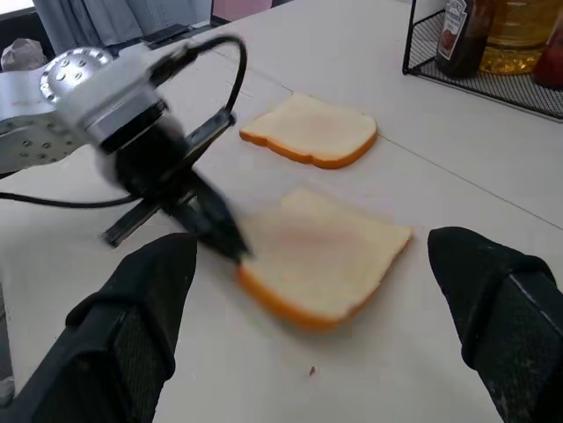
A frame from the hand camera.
Operator: Estimate, in the real 3D scene, the distance from the point at 382,141 to the point at 515,92.
Robot: about 19 centimetres
Operator: farther from camera: the point at 54,26 or the point at 163,354?
Robot: the point at 54,26
Operator: please estimate depth for the point at 382,141
Robot: about 38 centimetres
Operator: The point at 169,252 — depth?
Robot: about 8 centimetres
